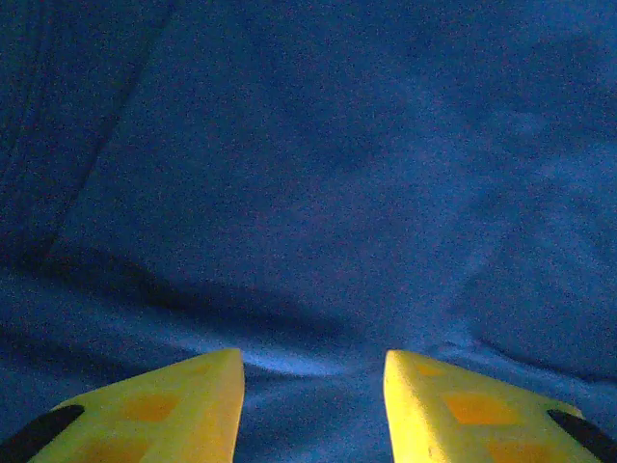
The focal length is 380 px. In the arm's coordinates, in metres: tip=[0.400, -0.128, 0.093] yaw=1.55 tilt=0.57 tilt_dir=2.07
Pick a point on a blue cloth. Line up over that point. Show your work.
Blue cloth: at (318, 193)
Going straight down, the gripper lands at: (238, 292)
Error right in the image ≈ 0.033 m
Error up in the image ≈ 0.038 m
Image right, in the arm's axes = (cos(yaw), sin(yaw)) = (cos(1.55), sin(1.55)) = (0.021, 1.000)
Image up, in the arm's axes = (-sin(yaw), cos(yaw)) = (-1.000, 0.021)
Move = error right · image right + error up · image up = 0.033 · (0.021, 1.000) + 0.038 · (-1.000, 0.021) = (-0.037, 0.034) m
New position = tip + move = (0.400, -0.128) + (-0.037, 0.034) = (0.363, -0.094) m
Length of the move = √((-0.037)² + 0.034²) = 0.050 m
Lined up already (within 0.02 m)? 0.050 ≥ 0.02, so no
